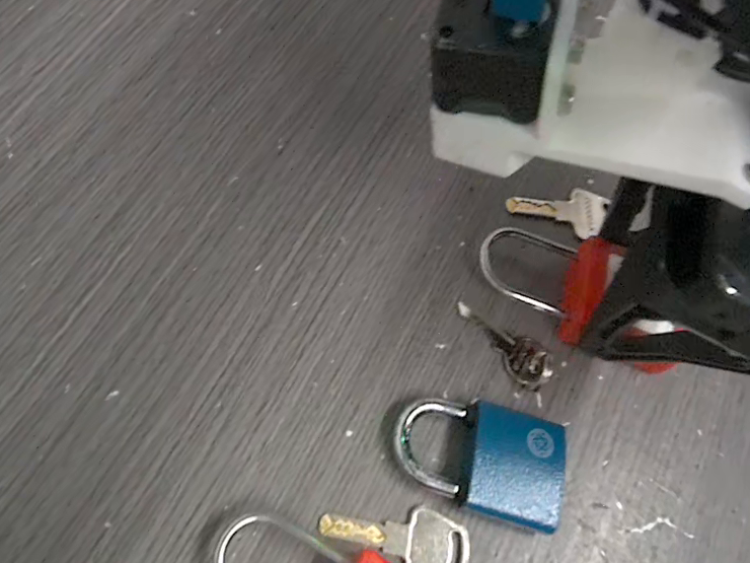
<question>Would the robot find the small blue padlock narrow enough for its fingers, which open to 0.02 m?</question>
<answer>no</answer>
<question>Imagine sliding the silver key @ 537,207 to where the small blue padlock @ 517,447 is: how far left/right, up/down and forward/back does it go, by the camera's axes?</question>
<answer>0.024 m left / 0.088 m down / 0.058 m back</answer>
